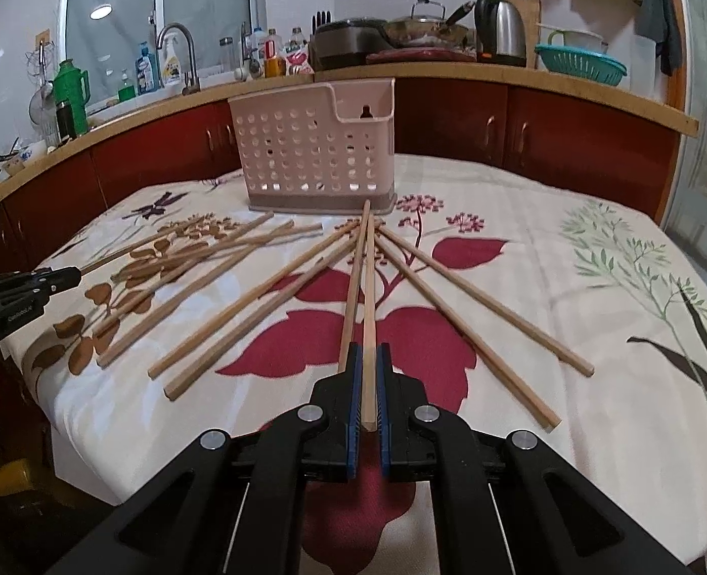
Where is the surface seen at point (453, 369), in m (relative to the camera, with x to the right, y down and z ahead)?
(0.057, 0.048, 0.170)

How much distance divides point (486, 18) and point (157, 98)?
1.32 meters

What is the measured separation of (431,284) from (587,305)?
131mm

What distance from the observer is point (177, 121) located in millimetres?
706

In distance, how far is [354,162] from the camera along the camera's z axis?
0.30 m

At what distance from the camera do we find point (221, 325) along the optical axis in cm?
21.2

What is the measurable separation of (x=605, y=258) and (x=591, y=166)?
14.77 inches

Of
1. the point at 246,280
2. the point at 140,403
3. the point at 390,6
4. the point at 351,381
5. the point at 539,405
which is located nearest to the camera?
the point at 351,381

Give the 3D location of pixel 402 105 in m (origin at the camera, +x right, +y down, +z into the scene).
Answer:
(0.127, -0.491, 0.732)

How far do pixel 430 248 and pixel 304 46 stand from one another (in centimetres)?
134.7

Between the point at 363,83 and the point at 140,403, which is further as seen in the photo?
the point at 363,83

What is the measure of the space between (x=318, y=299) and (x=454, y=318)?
0.10 meters

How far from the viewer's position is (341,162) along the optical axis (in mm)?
304

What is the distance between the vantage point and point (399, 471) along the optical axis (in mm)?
61

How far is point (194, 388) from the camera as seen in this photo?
171 millimetres

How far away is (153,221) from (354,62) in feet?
3.20

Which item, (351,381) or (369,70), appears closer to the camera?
(351,381)

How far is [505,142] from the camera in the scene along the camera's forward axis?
1.881 feet

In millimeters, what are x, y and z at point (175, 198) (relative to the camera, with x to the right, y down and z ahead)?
(-314, -152, 468)

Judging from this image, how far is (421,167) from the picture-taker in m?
0.50

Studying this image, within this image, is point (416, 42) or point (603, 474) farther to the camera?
point (416, 42)

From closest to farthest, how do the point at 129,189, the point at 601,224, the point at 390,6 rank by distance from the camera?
1. the point at 601,224
2. the point at 129,189
3. the point at 390,6

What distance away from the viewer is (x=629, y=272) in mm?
218
